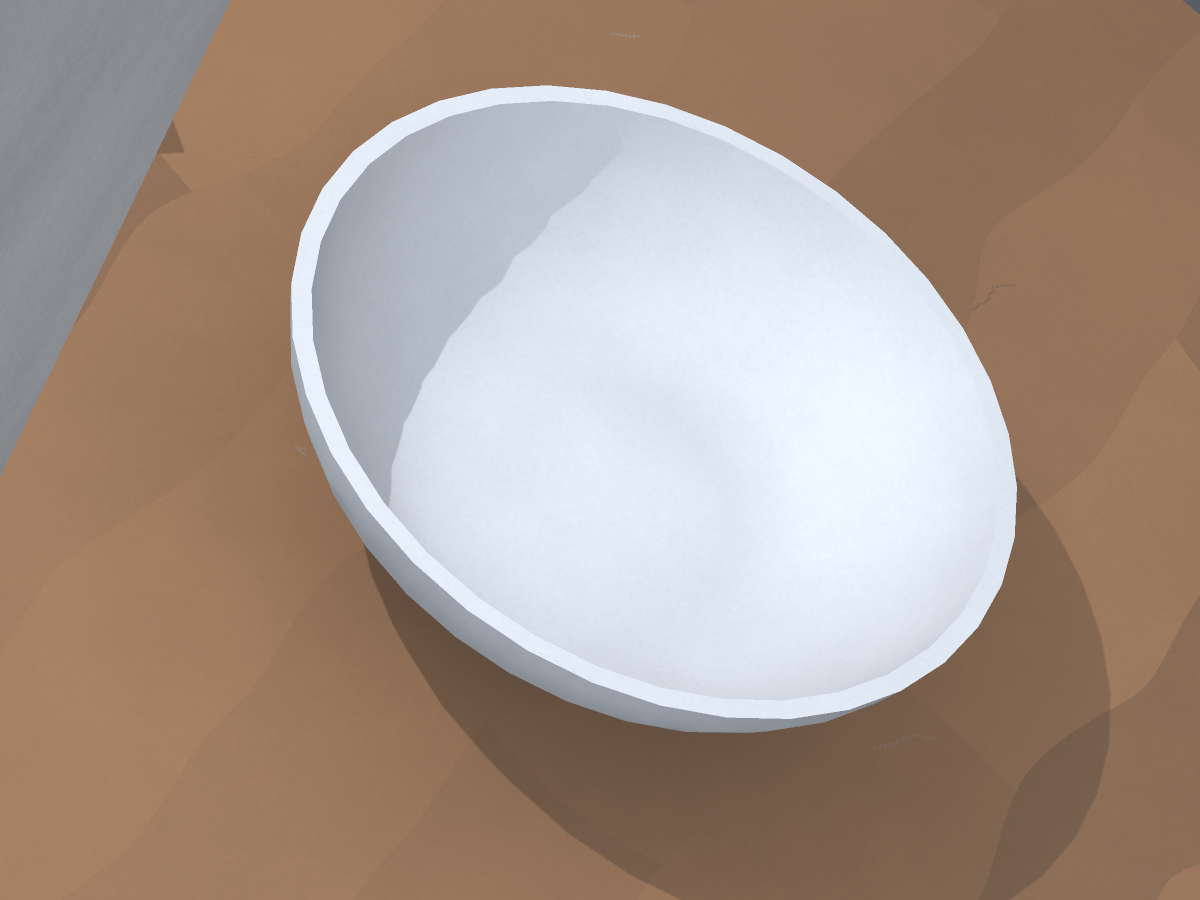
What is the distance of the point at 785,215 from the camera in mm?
660

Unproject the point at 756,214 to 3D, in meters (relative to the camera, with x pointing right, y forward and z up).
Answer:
(0.024, 0.661, 0.036)

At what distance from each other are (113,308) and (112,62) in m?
0.275

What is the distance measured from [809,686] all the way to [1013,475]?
0.155 ft

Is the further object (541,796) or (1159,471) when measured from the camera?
(1159,471)

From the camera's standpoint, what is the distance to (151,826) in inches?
22.72

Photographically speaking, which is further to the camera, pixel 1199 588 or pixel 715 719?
pixel 1199 588

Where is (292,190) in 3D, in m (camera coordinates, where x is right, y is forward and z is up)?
(-0.046, 0.657, 0.039)

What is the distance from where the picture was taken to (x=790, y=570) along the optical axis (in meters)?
0.643

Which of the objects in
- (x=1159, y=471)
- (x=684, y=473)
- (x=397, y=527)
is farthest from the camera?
(x=1159, y=471)

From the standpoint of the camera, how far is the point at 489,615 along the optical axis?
0.582 meters

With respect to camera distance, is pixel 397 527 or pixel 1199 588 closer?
pixel 397 527

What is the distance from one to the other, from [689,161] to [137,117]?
0.280 metres

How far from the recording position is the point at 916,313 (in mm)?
654

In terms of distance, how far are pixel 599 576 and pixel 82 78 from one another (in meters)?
0.288

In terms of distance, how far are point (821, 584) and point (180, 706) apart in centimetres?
10.4

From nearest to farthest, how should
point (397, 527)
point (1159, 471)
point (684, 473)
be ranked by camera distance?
point (397, 527) → point (684, 473) → point (1159, 471)

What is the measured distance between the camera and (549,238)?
2.152ft

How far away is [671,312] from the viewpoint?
662mm

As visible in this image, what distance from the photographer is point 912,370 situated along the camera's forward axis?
65.4 cm

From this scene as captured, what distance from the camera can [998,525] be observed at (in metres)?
0.630

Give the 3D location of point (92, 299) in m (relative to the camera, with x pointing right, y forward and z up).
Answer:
(-0.073, 0.628, 0.022)

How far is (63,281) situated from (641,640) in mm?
232
